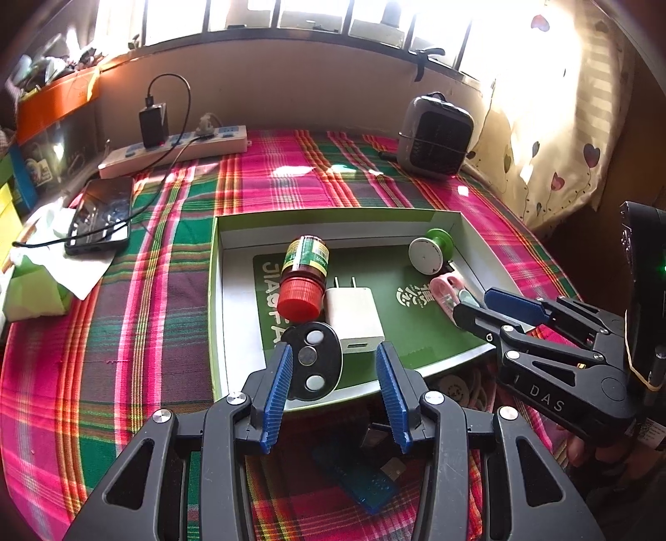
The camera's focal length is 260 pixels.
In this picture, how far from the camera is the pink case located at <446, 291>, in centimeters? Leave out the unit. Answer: 19.3
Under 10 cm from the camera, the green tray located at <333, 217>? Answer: no
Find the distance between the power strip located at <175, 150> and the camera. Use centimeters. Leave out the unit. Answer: 28.8
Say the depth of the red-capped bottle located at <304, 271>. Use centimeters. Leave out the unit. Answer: 16.1
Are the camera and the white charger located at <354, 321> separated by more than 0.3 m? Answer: no
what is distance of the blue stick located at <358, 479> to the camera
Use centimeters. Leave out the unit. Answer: 10.3
